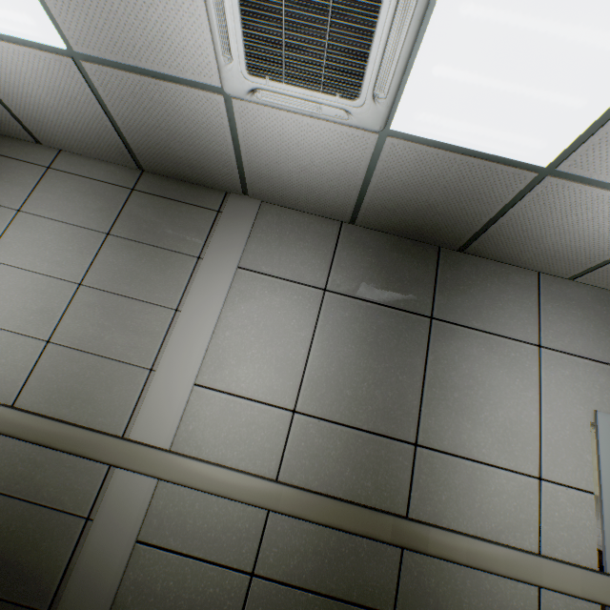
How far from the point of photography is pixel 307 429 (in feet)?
7.27

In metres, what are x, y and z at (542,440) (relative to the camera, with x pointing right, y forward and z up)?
(1.78, 2.29, -1.02)

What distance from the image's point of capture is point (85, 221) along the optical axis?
2646mm

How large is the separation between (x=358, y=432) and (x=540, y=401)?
1466 millimetres

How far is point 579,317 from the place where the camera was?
2.64 meters

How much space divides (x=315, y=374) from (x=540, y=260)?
213 centimetres

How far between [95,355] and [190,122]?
1.84 metres

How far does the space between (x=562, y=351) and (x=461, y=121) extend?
6.78 feet

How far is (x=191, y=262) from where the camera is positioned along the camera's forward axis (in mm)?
2582

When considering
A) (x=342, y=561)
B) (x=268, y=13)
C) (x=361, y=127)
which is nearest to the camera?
(x=268, y=13)

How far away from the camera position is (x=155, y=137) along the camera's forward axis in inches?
94.3

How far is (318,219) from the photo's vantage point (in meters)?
2.80

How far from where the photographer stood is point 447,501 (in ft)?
6.95

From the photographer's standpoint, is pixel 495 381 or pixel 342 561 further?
pixel 495 381

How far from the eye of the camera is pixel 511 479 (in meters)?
2.19

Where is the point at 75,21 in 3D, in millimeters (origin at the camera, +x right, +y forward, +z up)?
(-1288, 1714, 1593)

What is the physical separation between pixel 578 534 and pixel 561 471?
0.39 metres

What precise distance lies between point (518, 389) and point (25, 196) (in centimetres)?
446

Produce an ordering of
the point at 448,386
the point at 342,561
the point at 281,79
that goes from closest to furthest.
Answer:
1. the point at 281,79
2. the point at 342,561
3. the point at 448,386

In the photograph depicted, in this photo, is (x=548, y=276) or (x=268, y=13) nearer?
(x=268, y=13)

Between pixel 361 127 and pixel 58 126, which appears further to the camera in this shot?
pixel 58 126

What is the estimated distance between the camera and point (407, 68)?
1.52m

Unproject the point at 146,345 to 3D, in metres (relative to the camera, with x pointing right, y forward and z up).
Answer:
(-1.22, 2.34, -0.31)
